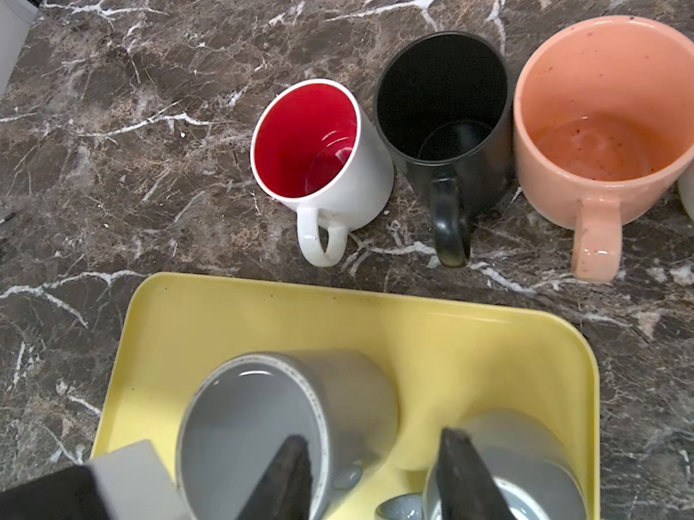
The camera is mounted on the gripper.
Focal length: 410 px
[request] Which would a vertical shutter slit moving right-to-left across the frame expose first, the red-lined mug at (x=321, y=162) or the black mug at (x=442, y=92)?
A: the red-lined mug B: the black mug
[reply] B
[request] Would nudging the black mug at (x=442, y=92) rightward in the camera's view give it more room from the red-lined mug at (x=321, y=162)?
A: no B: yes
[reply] B
